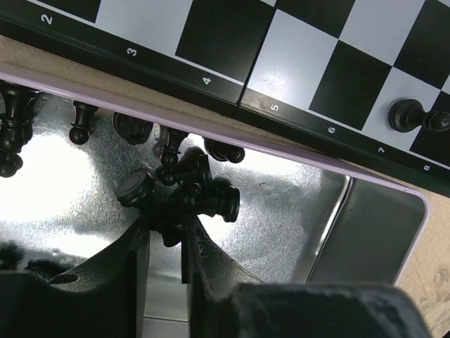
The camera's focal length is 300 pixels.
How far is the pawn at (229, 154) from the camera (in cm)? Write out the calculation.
Real span ≈ 1.9 cm
Endpoints: (204, 147), (243, 158)
Apparent span = √((243 − 204)² + (158 − 147)²) = 41 px
Depth = focal length × real span / apparent span = 300 × 1.9 / 41 = 13.9 cm
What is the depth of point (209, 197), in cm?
14.3
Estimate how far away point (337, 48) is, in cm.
13.0
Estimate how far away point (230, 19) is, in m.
0.119
